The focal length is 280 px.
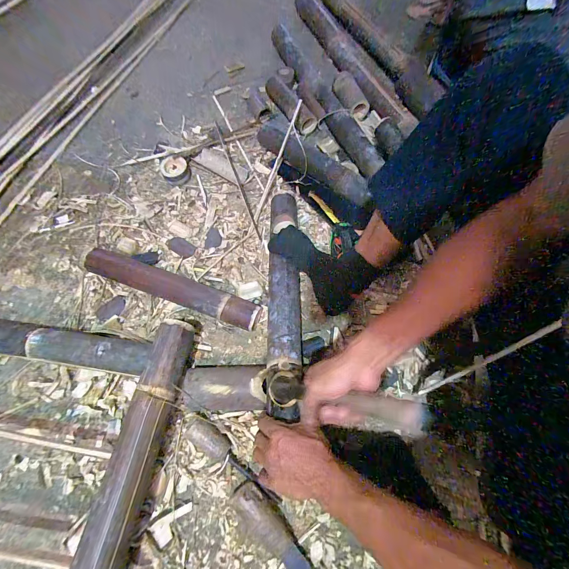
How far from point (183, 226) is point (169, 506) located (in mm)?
577

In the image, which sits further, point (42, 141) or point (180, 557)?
point (42, 141)

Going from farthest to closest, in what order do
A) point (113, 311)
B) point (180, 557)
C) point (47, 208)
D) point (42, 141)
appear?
point (42, 141) → point (47, 208) → point (113, 311) → point (180, 557)

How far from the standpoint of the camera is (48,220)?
0.70 metres

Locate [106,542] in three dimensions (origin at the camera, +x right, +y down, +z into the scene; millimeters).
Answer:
(-258, 374, 405)

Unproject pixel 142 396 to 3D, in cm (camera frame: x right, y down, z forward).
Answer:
(-23.6, 18.6, 46.3)

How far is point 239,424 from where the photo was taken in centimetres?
51.9

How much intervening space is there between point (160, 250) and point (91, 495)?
486mm

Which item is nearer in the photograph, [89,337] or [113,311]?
[89,337]

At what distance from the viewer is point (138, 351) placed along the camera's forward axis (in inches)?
20.25

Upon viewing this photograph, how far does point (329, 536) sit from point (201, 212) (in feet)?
2.38

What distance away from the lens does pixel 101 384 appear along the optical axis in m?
0.55

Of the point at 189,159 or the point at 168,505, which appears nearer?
the point at 168,505

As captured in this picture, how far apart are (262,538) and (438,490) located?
0.33 meters

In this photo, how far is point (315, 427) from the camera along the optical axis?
1.326 ft

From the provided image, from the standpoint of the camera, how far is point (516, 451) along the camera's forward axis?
0.966 ft

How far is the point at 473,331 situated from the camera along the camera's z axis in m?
0.36

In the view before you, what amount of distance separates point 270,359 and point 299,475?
0.19 meters

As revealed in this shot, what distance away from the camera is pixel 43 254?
2.187 ft

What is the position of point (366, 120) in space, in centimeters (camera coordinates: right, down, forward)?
(24.3, -48.6, 82.6)

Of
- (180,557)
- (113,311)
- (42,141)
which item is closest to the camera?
(180,557)

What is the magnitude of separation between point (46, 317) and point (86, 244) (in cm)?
19.1

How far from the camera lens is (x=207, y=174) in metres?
0.77
